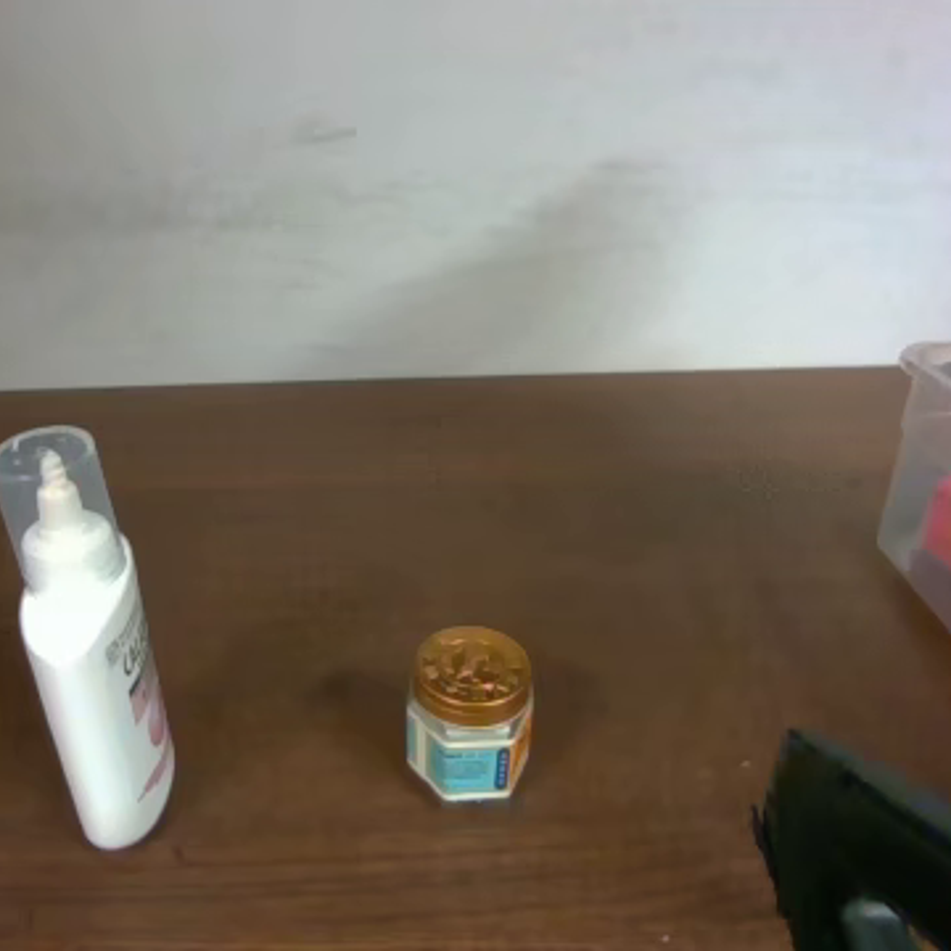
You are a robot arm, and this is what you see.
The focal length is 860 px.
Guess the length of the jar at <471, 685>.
Around 59mm, longest side.
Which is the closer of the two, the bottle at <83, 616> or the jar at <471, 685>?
I'd say the bottle.
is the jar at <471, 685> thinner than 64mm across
Yep.
